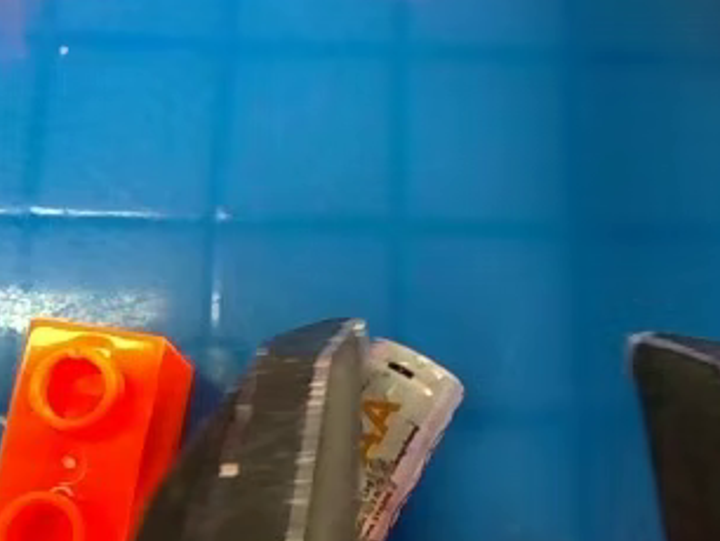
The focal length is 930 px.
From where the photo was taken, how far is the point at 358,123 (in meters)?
0.129

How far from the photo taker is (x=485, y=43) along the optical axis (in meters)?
0.134

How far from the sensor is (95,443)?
0.325 ft

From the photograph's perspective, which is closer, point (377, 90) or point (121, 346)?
point (121, 346)

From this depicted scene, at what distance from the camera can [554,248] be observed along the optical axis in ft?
0.409

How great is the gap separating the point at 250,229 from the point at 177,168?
13 millimetres

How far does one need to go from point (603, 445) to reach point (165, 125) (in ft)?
0.236

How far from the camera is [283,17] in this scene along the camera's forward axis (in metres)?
0.134

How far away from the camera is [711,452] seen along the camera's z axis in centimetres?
8.5

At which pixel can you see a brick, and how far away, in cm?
(74, 464), 9.8 cm

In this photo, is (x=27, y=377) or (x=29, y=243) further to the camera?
(x=29, y=243)

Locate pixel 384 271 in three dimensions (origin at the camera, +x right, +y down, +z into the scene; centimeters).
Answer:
(0.3, 0.0, 12.3)

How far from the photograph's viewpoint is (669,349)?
103 millimetres

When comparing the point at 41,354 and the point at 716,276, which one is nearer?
the point at 41,354

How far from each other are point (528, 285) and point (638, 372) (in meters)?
0.019

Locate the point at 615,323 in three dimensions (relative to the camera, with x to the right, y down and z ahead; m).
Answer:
(0.034, 0.007, 0.122)

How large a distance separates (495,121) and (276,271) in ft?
0.122

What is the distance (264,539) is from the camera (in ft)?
0.218
